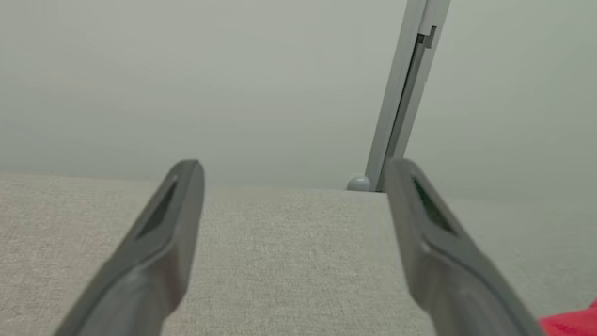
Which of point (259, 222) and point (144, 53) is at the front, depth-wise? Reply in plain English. Of point (259, 222) and point (144, 53), the one in front from the camera's view is point (259, 222).
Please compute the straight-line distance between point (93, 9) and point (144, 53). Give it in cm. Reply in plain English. The 3D distance between point (93, 9) and point (144, 53) comes to 8.3 cm.
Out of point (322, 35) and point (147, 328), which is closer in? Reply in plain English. Weighing point (322, 35) against point (147, 328) for camera distance, the nearer is point (147, 328).
